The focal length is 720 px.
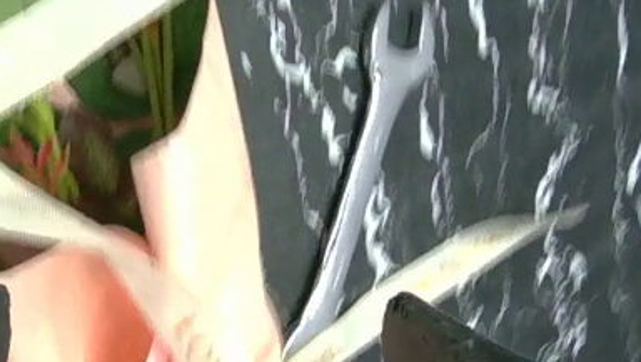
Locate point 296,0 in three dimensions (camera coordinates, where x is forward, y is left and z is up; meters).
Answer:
(0.373, 0.014, 0.091)

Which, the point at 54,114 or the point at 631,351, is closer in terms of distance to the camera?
the point at 54,114

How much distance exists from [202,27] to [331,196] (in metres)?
0.16

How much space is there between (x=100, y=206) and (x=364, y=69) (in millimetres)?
184

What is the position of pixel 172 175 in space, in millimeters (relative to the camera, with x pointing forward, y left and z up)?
(230, 48, 2)

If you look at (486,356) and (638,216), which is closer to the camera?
(486,356)

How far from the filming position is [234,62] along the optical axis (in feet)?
1.16

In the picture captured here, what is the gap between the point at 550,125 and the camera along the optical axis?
0.52 m

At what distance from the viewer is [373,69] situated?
1.319 ft

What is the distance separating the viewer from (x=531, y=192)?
516 mm

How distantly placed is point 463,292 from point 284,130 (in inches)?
7.24

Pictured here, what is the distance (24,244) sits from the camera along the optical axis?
0.24 metres

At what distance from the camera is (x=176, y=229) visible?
238 millimetres

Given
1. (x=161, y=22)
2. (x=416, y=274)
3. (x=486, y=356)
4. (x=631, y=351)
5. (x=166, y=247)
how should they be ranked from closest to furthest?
(x=486, y=356) < (x=166, y=247) < (x=161, y=22) < (x=416, y=274) < (x=631, y=351)

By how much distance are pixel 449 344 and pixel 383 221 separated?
31.9 centimetres

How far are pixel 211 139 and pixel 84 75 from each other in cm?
7.4

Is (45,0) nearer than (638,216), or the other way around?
(45,0)

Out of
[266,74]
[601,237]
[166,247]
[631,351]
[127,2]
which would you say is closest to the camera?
[166,247]

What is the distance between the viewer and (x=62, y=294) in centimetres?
24.6

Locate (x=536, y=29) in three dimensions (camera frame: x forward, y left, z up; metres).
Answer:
(0.494, -0.135, 0.097)

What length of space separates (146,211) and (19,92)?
5.8 centimetres

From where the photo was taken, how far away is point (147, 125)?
1.015 feet

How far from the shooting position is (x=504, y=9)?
472 millimetres
